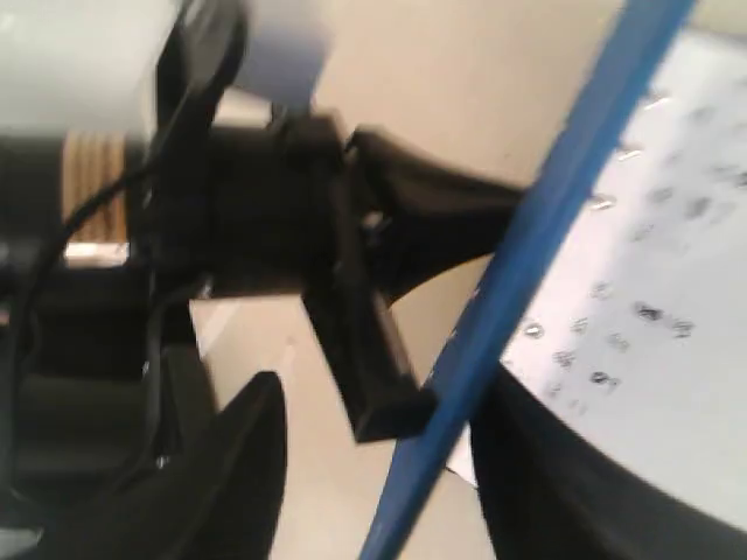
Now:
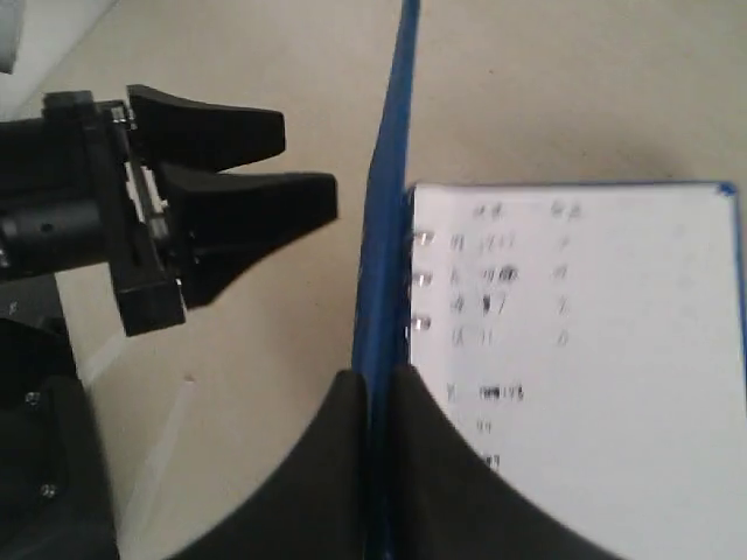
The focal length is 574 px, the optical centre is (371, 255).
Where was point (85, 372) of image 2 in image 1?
[202, 341]
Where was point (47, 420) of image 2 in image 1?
[162, 391]
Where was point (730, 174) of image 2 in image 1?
out of view
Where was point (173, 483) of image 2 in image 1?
hidden
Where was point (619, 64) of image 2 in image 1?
out of view
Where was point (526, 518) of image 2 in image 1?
on the gripper
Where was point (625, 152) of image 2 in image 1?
out of view
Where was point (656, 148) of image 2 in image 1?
out of view
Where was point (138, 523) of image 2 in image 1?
hidden
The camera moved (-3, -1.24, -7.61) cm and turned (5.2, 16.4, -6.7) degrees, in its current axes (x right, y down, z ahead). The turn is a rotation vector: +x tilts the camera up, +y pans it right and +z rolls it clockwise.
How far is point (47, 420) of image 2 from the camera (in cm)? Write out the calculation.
Same point in image 1: (162, 391)
Lens distortion: small
Without the rotation = (162, 391) rotated by (-5.2, -16.4, 6.7) degrees = (-84, 435)
Parallax in x = -84 - 47 = -131 px
Pixels from centre = -84 - 371 = -455 px
Depth = (focal length × move right - pixels from centre × move ahead) / parallax = (574 × (-3) - (-455) × (-7.61)) / (-131) = (-1722 - 3462.55) / (-131) = -5184.55 / (-131) = 39.6 cm
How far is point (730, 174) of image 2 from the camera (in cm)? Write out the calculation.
Same point in image 1: out of view, so can't triangulate
Estimated depth ≈ 26.9 cm
